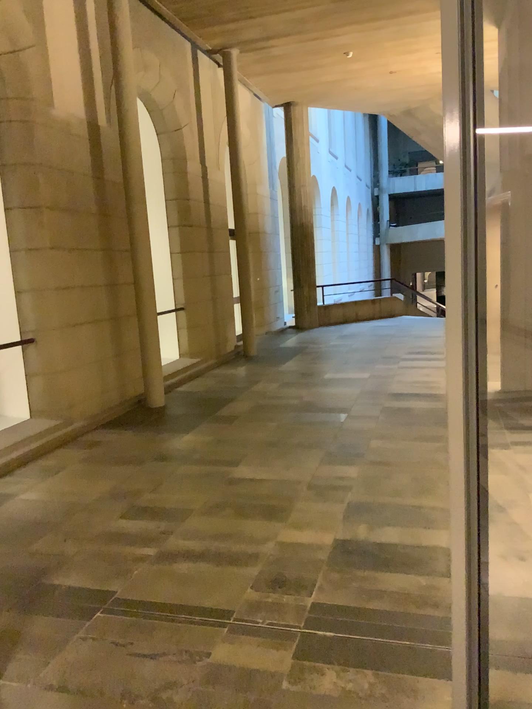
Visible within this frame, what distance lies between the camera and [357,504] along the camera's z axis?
3.57m

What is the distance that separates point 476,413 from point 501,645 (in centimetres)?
129

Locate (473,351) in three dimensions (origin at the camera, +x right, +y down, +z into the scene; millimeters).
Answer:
(524, 13, 1480)

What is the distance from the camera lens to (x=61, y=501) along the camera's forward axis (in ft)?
12.8

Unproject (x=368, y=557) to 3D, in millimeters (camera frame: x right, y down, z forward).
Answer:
(516, 1044, 2934)

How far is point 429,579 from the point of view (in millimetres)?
2713

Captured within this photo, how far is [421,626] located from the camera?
7.80ft

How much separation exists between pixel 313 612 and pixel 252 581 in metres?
0.37

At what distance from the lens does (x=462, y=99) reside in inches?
50.6

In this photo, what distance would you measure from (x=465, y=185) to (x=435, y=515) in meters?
2.45

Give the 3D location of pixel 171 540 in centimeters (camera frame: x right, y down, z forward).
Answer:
(-51, 107, 326)

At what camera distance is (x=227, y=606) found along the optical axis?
259cm

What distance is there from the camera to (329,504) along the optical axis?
11.8 feet

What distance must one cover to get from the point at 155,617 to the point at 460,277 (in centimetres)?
199

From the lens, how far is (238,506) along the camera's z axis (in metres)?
3.65

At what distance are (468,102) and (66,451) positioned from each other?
4.40 meters

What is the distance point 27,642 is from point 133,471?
78.9 inches

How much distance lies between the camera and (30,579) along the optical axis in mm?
2922
